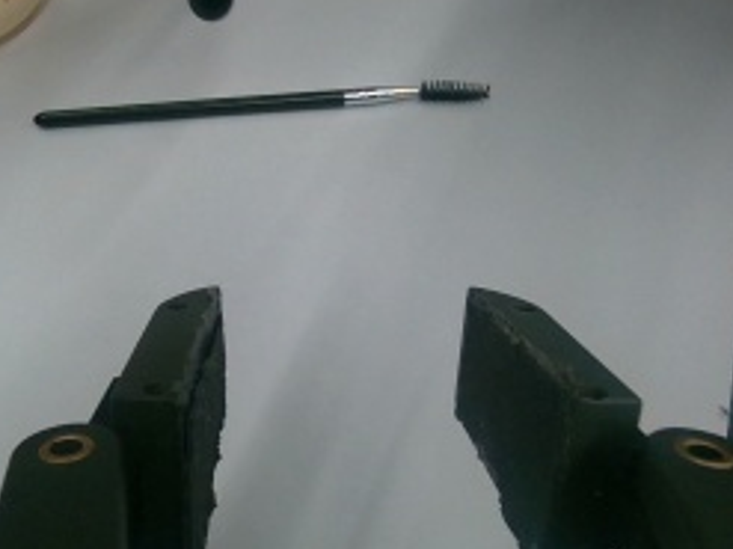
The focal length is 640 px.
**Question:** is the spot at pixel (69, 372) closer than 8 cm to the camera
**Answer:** No

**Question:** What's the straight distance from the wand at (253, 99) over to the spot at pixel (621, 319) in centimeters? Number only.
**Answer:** 14.7

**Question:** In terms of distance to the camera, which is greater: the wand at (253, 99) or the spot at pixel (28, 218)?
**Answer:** wand at (253, 99)

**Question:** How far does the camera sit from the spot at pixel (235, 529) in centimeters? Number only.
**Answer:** 16.4

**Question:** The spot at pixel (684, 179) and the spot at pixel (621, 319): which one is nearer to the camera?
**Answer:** spot at pixel (621, 319)

